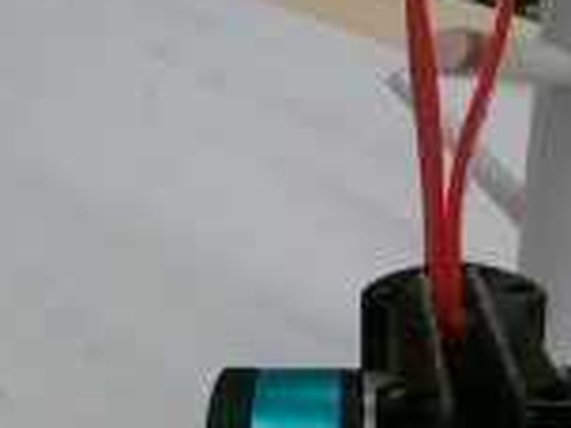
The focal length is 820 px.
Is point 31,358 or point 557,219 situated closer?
point 557,219

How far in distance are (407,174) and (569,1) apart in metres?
0.192

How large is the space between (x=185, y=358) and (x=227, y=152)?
0.359 ft

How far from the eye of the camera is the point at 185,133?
1.235 feet

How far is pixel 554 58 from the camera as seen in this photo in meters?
0.145

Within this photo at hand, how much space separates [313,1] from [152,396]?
0.242 meters

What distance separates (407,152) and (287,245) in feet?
0.229

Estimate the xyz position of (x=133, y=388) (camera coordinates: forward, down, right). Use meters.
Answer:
(0.281, 0.060, -0.052)

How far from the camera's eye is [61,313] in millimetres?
311

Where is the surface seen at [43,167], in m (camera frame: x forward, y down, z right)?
(0.374, -0.019, -0.105)

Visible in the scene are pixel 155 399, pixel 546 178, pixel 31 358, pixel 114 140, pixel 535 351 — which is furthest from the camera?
pixel 114 140

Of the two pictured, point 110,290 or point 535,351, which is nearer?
point 535,351

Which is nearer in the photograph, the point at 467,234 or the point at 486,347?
the point at 486,347

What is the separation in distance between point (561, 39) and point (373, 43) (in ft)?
0.846

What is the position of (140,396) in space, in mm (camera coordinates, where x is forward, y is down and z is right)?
(278, 62, -49)

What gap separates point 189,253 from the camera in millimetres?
323

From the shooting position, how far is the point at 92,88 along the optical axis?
0.412 meters

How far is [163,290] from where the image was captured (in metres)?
0.311

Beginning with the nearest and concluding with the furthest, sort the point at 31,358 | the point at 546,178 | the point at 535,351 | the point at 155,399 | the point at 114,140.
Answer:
the point at 535,351 < the point at 546,178 < the point at 155,399 < the point at 31,358 < the point at 114,140

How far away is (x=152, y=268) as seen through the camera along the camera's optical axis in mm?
321

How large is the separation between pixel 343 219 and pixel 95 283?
99 mm

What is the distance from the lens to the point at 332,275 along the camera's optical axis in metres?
0.304

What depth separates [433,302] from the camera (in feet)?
0.345
